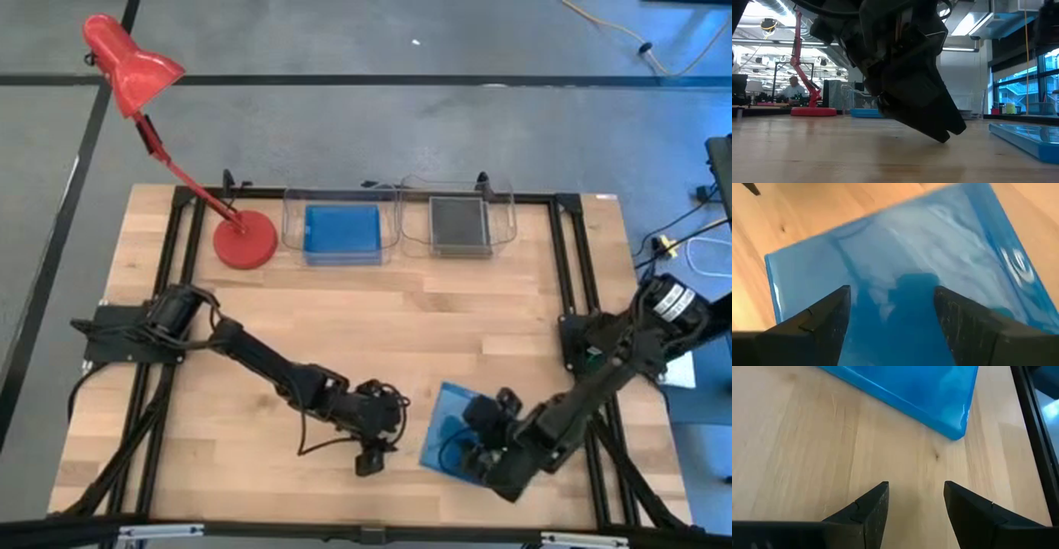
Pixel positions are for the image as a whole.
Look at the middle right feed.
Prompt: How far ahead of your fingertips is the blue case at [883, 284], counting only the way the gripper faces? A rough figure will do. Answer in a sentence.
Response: The along-axis distance from the fingertips to the blue case at [883, 284] works out to 0.03m.

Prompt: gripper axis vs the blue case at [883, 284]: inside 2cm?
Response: Yes

